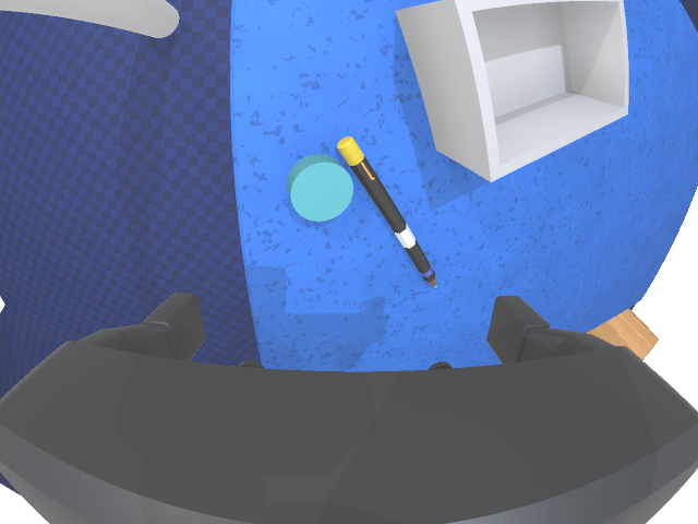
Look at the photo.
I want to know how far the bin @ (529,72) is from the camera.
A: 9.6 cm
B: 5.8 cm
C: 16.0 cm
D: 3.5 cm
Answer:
C: 16.0 cm
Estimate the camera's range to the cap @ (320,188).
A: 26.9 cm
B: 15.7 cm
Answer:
B: 15.7 cm
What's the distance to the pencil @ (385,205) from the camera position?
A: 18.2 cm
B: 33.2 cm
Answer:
A: 18.2 cm
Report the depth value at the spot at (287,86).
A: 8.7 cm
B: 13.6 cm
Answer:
B: 13.6 cm
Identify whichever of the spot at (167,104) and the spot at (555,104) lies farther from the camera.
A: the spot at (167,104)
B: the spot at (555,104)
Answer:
A: the spot at (167,104)
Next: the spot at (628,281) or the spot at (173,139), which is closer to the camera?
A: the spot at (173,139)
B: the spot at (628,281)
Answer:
B: the spot at (628,281)
